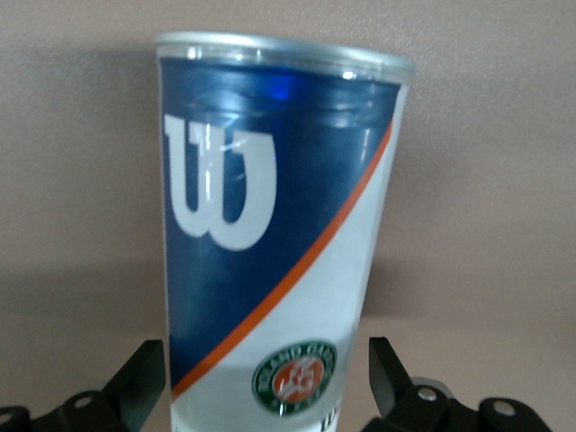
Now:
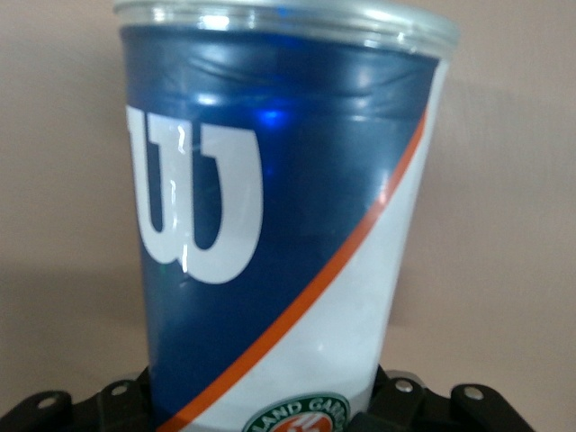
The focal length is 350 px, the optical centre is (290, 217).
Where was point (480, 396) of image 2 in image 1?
on the gripper
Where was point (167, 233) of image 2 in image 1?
moved
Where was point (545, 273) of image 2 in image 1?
[514, 171]
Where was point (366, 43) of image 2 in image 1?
moved
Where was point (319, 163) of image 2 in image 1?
moved
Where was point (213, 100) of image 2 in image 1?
moved
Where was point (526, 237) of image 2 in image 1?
[487, 132]
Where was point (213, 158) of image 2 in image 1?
moved
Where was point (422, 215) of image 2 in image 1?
hidden
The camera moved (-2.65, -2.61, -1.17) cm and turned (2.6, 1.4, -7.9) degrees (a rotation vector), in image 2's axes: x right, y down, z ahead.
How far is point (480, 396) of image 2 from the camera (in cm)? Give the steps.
Same point in image 1: it moves with the camera, so can't triangulate
Estimated depth ≈ 10.1 cm
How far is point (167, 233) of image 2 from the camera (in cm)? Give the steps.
Same point in image 1: it moved, so can't triangulate
Estimated depth ≈ 7.5 cm
